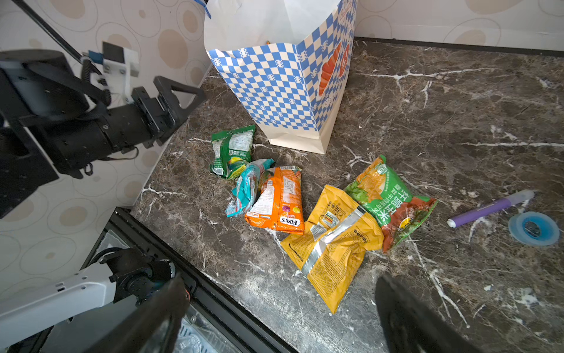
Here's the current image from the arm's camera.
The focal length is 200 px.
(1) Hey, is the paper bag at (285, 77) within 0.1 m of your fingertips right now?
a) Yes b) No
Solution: b
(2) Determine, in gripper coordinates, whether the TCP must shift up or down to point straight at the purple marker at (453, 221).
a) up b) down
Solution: b
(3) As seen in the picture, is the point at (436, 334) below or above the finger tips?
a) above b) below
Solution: b
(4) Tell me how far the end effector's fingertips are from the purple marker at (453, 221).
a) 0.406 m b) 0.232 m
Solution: a
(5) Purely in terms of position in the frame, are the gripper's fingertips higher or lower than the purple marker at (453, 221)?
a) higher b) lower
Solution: b
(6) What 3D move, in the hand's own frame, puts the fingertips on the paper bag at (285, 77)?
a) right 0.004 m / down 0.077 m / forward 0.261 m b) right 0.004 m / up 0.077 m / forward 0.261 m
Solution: b
